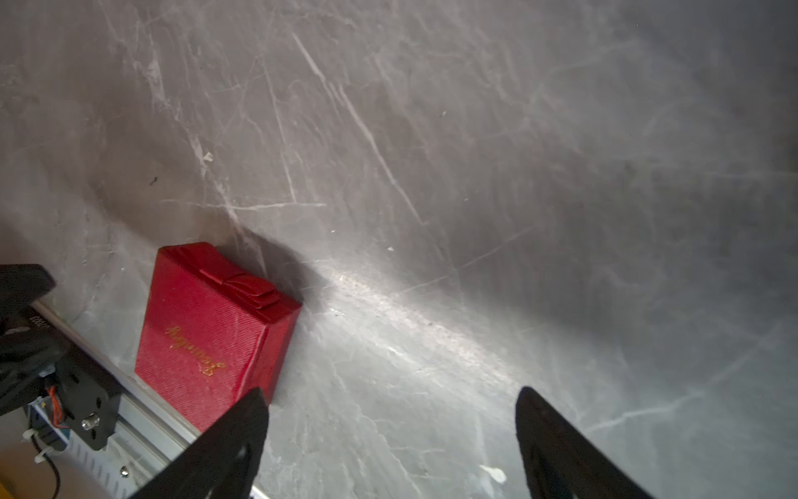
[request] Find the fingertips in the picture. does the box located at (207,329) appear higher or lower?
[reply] higher
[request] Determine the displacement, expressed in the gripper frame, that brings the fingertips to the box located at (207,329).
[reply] left by 10.3cm, down by 2.1cm, forward by 5.6cm
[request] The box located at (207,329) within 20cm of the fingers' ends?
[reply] yes
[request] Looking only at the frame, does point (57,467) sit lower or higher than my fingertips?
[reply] lower
